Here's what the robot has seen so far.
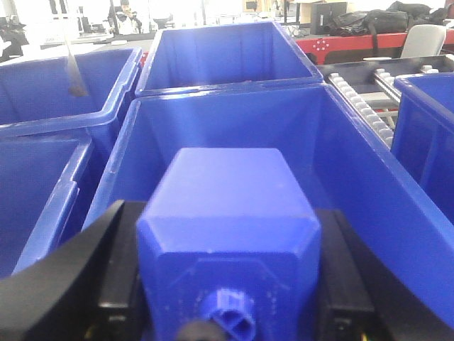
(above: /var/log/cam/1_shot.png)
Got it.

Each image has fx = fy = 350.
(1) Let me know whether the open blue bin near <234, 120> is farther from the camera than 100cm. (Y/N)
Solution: N
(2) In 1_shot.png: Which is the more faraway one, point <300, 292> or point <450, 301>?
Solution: point <450, 301>
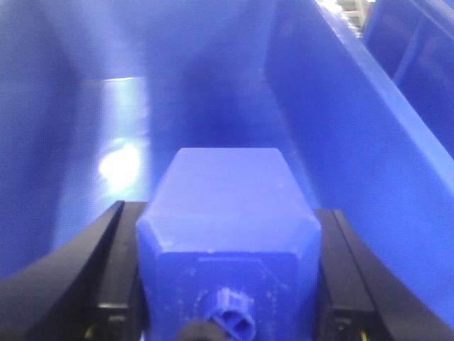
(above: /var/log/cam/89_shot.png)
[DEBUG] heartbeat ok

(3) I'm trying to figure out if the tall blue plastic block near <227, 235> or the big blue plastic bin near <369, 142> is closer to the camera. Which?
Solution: the tall blue plastic block
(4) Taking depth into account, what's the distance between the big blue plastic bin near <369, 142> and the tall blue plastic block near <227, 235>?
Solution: 25.7cm
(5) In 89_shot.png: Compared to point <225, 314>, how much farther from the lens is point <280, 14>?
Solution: 39.9cm
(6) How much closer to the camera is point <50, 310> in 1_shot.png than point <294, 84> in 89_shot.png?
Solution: 38.5cm
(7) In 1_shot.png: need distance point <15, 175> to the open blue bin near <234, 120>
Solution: 36.4cm
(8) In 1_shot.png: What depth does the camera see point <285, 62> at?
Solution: 85.8cm
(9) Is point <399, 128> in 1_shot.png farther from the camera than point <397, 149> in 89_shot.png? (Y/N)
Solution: Y
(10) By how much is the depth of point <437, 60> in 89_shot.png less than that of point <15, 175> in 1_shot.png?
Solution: 14.8cm
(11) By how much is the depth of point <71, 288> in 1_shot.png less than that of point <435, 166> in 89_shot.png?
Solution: 16.2cm
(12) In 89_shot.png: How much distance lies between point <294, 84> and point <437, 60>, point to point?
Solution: 15.6cm
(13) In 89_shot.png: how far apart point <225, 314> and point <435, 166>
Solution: 21.1cm
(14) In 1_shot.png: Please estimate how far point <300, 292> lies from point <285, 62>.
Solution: 83.6cm
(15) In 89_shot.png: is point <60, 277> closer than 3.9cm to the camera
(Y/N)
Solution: N
